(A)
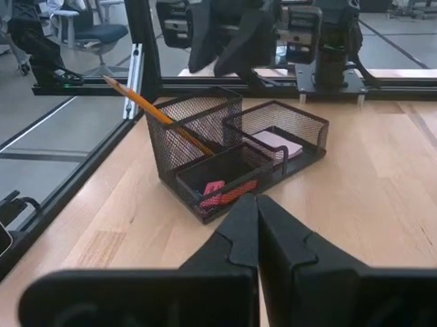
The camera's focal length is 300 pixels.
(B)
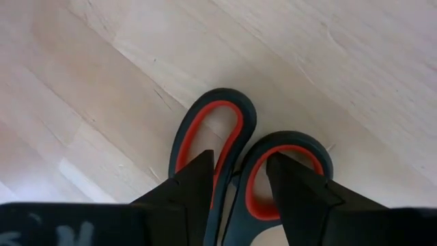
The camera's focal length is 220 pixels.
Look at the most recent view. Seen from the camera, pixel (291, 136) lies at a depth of 7.9 centimeters.
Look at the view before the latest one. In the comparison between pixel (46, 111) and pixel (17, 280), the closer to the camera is pixel (17, 280).
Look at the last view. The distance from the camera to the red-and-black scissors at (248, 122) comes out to 8.1 centimeters.
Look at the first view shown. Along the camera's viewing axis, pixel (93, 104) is 285.5 centimeters out.
